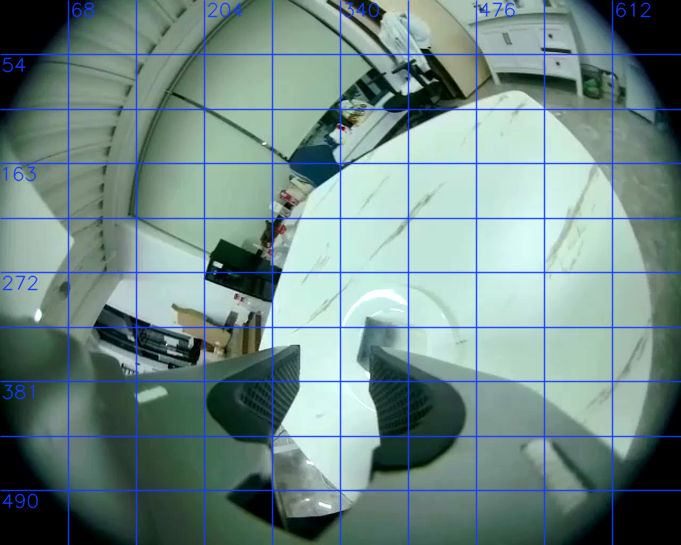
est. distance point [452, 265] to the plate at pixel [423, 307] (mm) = 60
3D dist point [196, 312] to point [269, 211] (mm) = 2606
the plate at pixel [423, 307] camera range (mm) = 171
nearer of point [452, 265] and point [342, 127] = point [452, 265]
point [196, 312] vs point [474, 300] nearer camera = point [474, 300]
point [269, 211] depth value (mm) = 2176
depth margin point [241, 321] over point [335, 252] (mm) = 2714
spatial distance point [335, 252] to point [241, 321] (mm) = 3591
